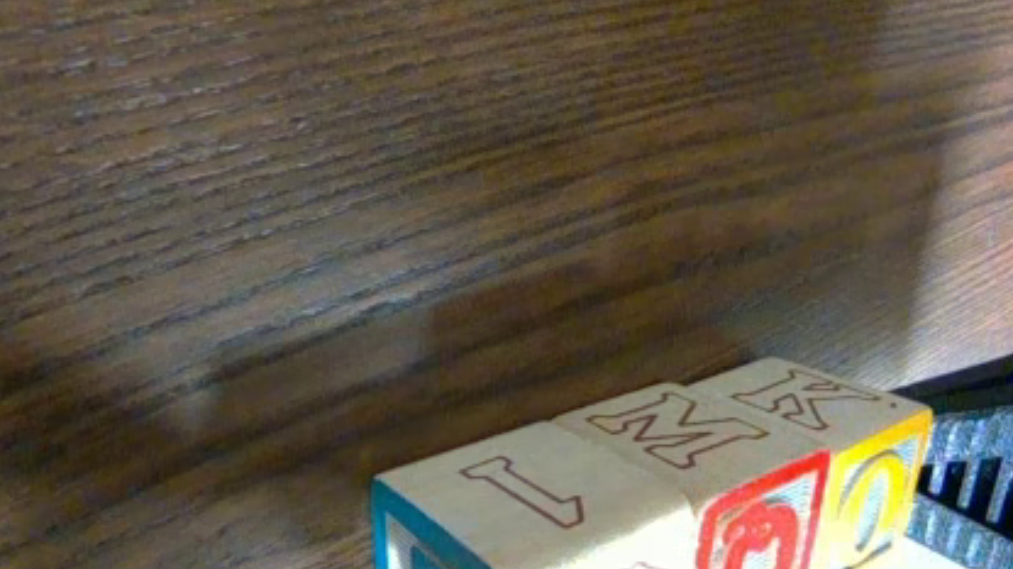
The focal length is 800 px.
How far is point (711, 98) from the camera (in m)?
0.124
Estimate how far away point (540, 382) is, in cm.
12.1
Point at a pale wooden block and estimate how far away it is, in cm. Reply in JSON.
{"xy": [865, 423], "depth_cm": 12.2}
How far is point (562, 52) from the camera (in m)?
0.105
